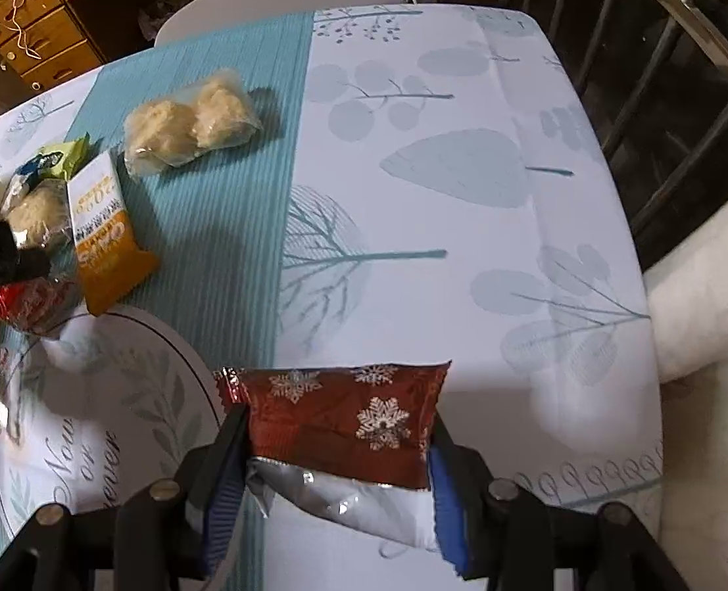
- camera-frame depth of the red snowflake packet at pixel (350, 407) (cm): 10.4
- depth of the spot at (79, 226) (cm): 21.1
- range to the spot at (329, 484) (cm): 10.1
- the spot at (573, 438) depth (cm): 16.9
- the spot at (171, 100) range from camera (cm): 22.2
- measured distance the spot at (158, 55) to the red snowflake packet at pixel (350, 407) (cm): 37.8
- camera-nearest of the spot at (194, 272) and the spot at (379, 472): spot at (379, 472)
